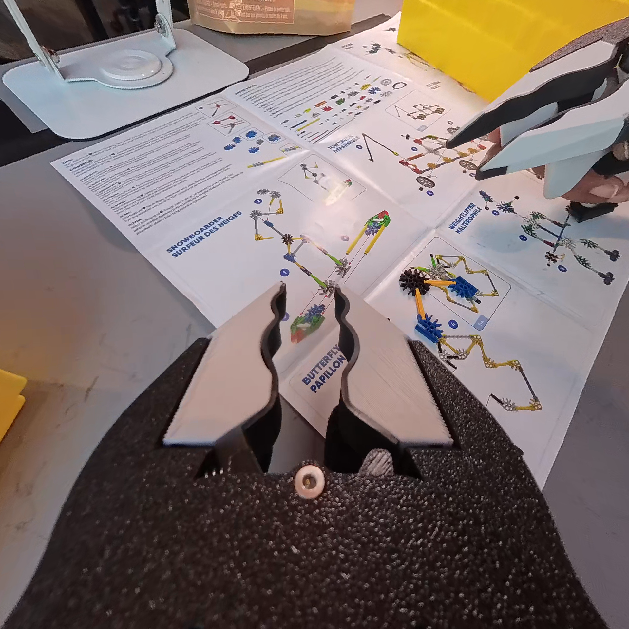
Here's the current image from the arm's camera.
From the camera's viewpoint, the farther of the surface at (33, 128) and the surface at (479, 396) is the surface at (33, 128).
The surface at (241, 434) has a depth from the camera of 2.6 inches.
The range from the camera to the surface at (15, 402) is 5.4 inches.
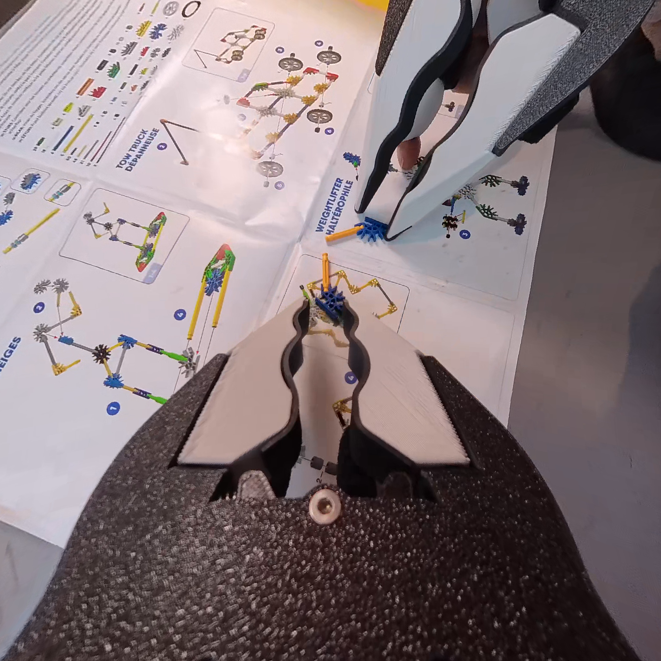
From the camera's viewpoint, the farther of the surface at (88, 349) and the surface at (176, 424) is the surface at (88, 349).
The surface at (542, 363) has a depth from the camera of 6.1 inches.
The range from the camera to the surface at (325, 453) is 5.6 inches.
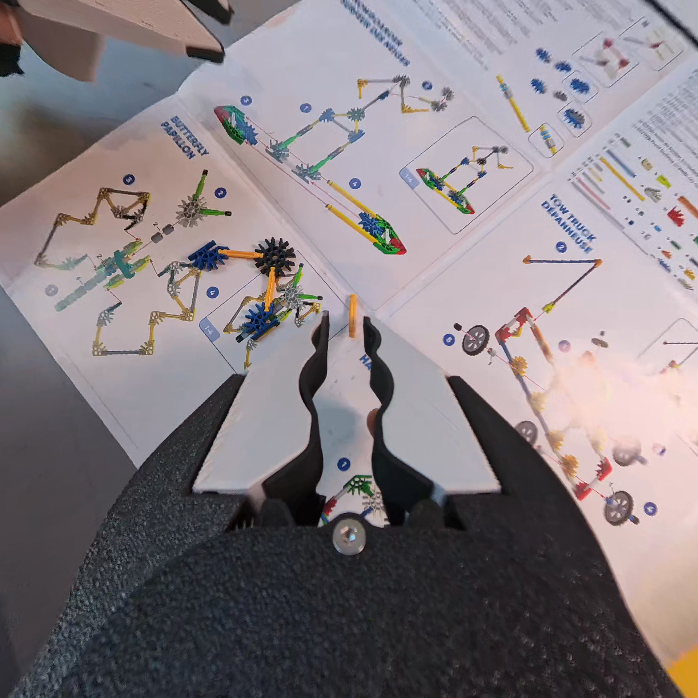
From the camera's viewpoint, the farther of the surface at (673, 597) and the surface at (541, 64) is the surface at (541, 64).
The surface at (527, 358) has a depth from the camera of 6.5 inches.
The range from the camera to the surface at (125, 117) is 7.0 inches.
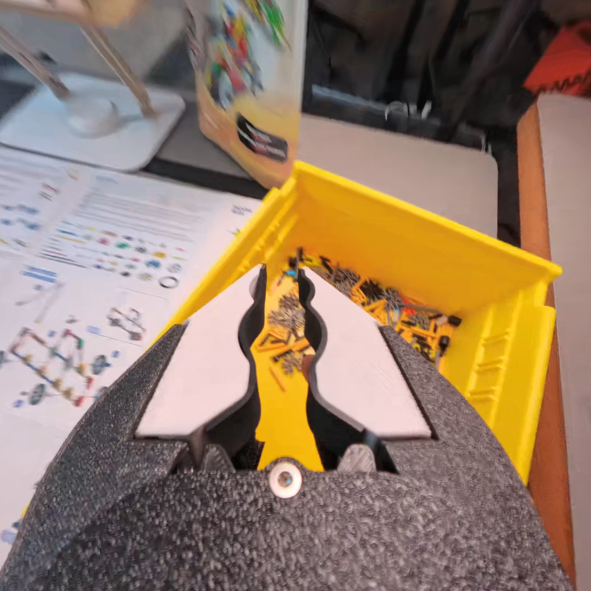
From the camera's viewpoint, the farther of the surface at (151, 65) and the surface at (177, 445) is the surface at (151, 65).
The surface at (226, 154) has a depth from the camera of 15.1 inches.
The range from the camera to the surface at (174, 155) is 14.9 inches.
